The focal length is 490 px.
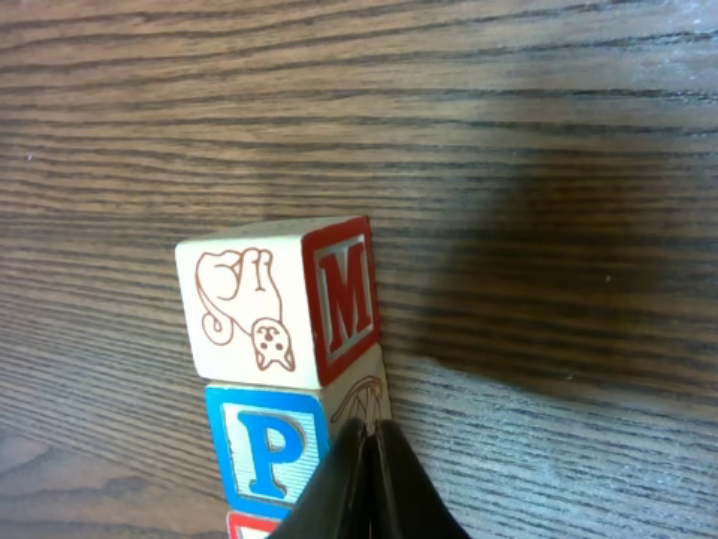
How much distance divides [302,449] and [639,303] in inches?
2.81

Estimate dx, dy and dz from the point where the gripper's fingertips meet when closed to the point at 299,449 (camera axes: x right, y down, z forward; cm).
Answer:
(-1.3, 0.1, 0.1)

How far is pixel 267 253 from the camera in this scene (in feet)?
0.292

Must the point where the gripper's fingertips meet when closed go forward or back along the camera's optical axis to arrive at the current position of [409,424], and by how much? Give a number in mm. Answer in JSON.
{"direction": "forward", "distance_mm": 25}

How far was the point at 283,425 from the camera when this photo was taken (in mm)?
96

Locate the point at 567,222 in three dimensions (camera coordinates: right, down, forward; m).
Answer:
(0.041, -0.009, 0.095)

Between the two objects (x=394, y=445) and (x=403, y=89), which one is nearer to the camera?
(x=394, y=445)

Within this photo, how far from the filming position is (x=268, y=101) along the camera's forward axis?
0.385 ft

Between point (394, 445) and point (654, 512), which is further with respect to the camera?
point (654, 512)

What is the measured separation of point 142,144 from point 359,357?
87mm

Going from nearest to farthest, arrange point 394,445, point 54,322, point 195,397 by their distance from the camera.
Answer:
point 394,445, point 195,397, point 54,322

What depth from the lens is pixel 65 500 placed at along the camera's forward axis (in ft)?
0.635

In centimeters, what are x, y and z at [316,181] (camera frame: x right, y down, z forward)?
(-1.0, -2.1, 11.6)

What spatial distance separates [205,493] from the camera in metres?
0.157

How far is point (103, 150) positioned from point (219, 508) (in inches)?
4.58

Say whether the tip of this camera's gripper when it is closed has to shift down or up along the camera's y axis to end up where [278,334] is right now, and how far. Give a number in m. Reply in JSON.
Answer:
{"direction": "up", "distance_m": 0.022}

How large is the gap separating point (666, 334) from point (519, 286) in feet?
0.093

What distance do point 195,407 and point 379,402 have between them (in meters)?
0.067

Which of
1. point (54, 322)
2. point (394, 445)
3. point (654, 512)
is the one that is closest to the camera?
point (394, 445)

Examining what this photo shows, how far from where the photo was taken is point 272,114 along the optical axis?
0.385ft

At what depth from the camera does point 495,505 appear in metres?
0.114

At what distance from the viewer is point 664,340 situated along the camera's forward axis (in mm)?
92

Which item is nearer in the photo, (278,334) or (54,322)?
(278,334)

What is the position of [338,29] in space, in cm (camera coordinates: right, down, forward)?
(-0.4, -5.3, 10.6)

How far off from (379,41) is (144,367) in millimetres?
121

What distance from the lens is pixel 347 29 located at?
0.105 meters

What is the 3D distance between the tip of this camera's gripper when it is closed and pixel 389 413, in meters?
0.026
